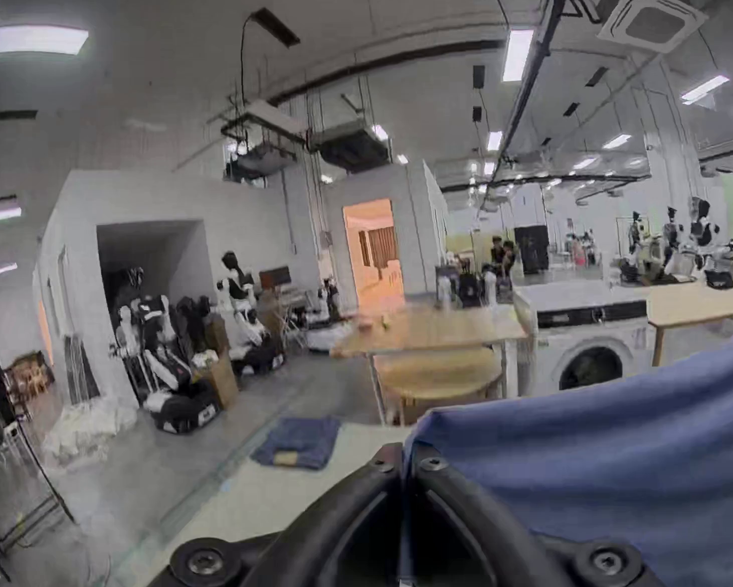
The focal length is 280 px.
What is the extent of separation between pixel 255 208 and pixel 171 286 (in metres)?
2.235

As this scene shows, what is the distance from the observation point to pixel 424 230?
5945 mm

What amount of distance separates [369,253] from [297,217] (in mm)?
1872

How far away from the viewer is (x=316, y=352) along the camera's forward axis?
12.908 feet

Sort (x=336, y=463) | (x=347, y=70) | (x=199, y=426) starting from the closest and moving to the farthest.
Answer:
(x=336, y=463) → (x=199, y=426) → (x=347, y=70)

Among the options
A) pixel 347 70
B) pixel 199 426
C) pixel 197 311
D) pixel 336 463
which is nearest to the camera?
pixel 336 463

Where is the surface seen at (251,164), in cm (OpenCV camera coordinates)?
(-227.7, -252.4, 503.0)

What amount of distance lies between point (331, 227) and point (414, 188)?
6.775 feet

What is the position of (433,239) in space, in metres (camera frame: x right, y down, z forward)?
(1.418, -1.180, 5.927)

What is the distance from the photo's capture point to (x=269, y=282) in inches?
200.96

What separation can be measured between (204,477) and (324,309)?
2.460 meters

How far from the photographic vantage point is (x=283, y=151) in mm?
5118

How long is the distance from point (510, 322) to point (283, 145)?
5663mm

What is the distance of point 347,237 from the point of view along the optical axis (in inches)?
255.61

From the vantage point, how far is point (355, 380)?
9.330 feet

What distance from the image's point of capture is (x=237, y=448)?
1.862m

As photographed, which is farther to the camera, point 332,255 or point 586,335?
point 332,255

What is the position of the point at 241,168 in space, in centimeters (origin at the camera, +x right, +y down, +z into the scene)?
(-249.3, -247.0, 501.9)

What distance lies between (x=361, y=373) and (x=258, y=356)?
1.278 metres

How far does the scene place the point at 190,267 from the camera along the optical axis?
14.590 feet

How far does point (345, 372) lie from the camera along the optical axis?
3103 millimetres

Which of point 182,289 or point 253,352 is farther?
point 182,289

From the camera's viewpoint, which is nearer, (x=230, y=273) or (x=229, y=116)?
(x=230, y=273)
